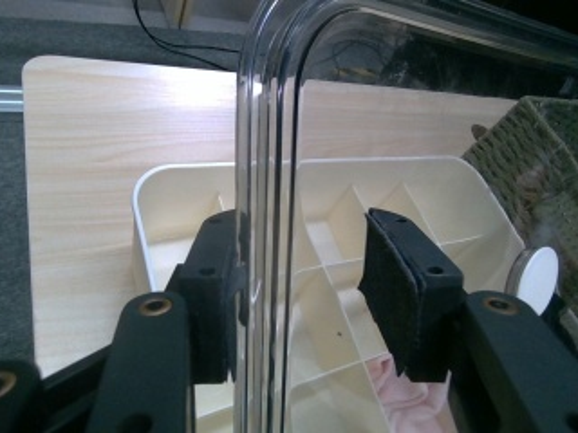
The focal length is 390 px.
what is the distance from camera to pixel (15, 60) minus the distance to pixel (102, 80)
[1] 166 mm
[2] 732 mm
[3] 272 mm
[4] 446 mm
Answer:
[2]
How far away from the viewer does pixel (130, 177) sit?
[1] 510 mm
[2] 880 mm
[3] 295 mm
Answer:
[3]
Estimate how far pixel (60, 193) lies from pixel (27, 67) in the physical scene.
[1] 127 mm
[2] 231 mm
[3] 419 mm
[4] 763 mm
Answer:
[1]
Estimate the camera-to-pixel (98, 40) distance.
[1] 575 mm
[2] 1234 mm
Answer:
[2]
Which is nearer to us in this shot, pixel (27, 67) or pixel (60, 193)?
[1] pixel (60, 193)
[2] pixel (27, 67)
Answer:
[1]
